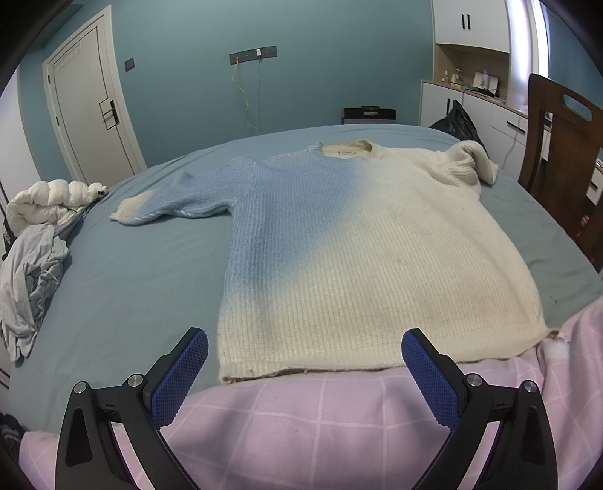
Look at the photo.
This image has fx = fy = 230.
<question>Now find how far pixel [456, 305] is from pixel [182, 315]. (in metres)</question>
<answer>0.399 m</answer>
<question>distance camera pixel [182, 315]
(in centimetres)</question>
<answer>30.4 cm</answer>
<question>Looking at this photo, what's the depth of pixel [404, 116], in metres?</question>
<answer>1.610 m</answer>
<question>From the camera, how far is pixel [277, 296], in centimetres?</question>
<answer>30.2 cm</answer>
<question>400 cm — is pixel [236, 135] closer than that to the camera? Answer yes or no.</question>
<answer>yes</answer>
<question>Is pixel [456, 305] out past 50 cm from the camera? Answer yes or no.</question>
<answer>no</answer>
